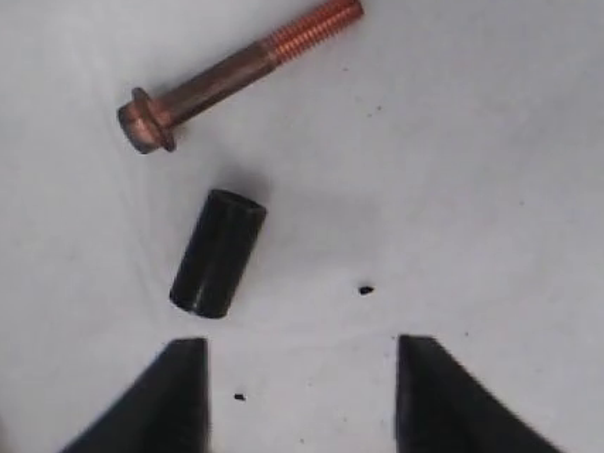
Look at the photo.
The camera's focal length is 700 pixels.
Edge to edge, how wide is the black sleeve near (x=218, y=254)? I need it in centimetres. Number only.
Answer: 1.8
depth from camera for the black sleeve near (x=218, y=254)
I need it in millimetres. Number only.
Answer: 202
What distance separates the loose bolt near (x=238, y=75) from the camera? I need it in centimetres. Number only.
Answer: 20.0
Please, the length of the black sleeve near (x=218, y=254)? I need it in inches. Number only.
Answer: 1.5
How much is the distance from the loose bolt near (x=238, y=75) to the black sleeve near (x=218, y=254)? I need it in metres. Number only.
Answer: 0.052
